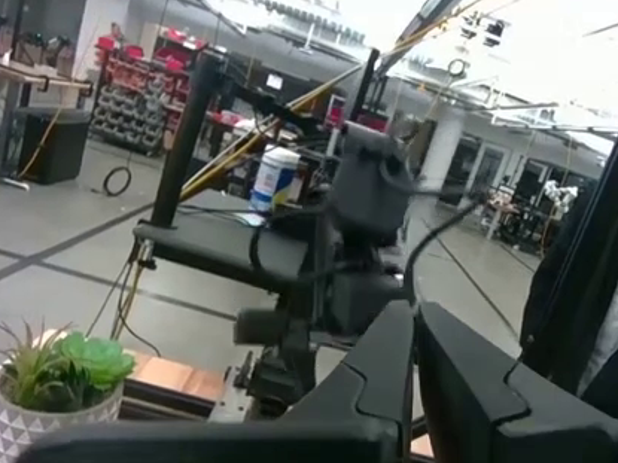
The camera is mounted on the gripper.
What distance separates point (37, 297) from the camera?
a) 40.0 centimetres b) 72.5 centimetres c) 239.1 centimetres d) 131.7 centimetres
c
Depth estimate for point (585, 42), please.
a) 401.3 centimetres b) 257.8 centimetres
a
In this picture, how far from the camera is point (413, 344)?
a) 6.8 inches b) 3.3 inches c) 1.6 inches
b
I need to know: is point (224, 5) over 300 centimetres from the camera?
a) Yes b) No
a
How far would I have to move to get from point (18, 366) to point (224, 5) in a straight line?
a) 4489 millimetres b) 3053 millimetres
a
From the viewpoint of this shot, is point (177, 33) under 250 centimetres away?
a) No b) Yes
a
